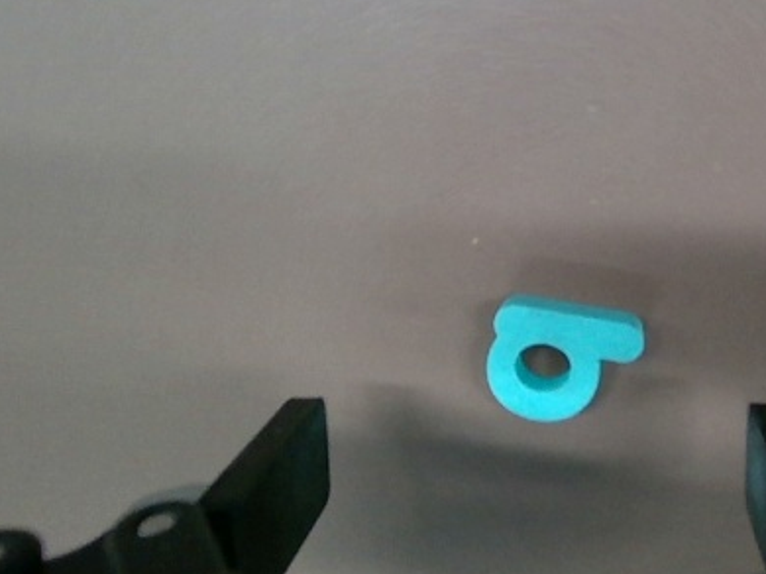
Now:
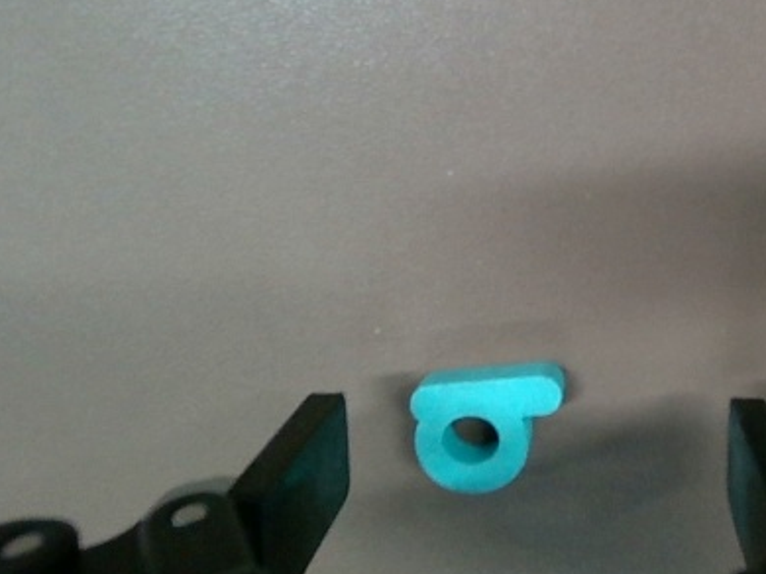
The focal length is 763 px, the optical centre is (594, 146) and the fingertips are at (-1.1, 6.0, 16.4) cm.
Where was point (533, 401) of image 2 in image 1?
[614, 346]
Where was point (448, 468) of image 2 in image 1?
[514, 389]
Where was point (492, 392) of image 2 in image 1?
[576, 327]
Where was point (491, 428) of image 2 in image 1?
[566, 360]
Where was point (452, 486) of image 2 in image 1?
[513, 407]
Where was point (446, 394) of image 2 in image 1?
[532, 317]
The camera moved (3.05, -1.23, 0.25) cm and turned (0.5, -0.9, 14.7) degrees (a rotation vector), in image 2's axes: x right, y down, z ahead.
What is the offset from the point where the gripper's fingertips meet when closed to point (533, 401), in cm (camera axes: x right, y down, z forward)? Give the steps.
Same point in image 1: (614, 346)
Lens distortion: small
With the camera's turn undone = (614, 346) rotated by (-0.5, 0.9, -14.7) degrees = (677, 340)
Disparity in x = 677 - 533 = 144 px
Pixels from centre = 677 - 594 = 83 px
Depth = (focal length * move right - pixels from centre * move ahead) / disparity = (763 * 3.05 - 83 * 0.25) / 144 = (2327.15 - 20.75) / 144 = 2306.4 / 144 = 16.0 cm
Right of the camera = (x - centre x) * depth / focal length = (533 - 594) * 16.0 / 763 = -1.3 cm
Down from the camera = (y - centre y) * depth / focal length = (401 - 146) * 16.0 / 763 = 5.3 cm
Offset = (right, down, depth) - fingertips = (-1.3, 5.3, 16.0) - (-1.1, 6.0, 16.4) = (-0.2, -0.7, -0.4) cm
Between the fingers? yes
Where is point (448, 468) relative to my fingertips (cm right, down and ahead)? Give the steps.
Same point in image 1: (514, 389)
Lens distortion: small
With the camera's turn undone = (514, 389) rotated by (-0.5, 0.9, -14.7) degrees = (591, 407)
Disparity in x = 591 - 448 = 143 px
Pixels from centre = 591 - 594 = -3 px
Depth = (focal length * move right - pixels from centre * move ahead) / disparity = (763 * 3.05 - (-3) * 0.25) / 143 = (2327.15 - (-0.75)) / 143 = 2327.9 / 143 = 16.3 cm
Right of the camera = (x - centre x) * depth / focal length = (448 - 594) * 16.3 / 763 = -3.1 cm
Down from the camera = (y - centre y) * depth / focal length = (468 - 146) * 16.3 / 763 = 6.9 cm
Offset = (right, down, depth) - fingertips = (-3.1, 6.9, 16.3) - (-1.1, 6.0, 16.4) = (-2.0, 0.9, -0.1) cm
Between the fingers? maybe
